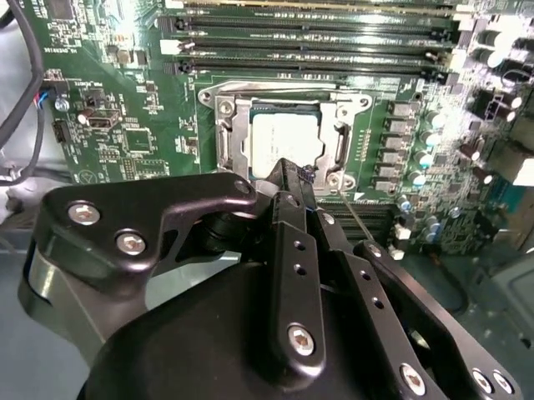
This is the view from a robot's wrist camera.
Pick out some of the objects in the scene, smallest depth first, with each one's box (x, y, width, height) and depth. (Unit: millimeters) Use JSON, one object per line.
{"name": "black cable", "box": [0, 0, 43, 149], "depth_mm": 162}
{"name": "green motherboard", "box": [22, 0, 512, 253], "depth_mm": 191}
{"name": "metal CPU socket bracket", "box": [199, 81, 174, 114], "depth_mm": 194}
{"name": "black cable", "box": [422, 245, 49, 72], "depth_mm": 258}

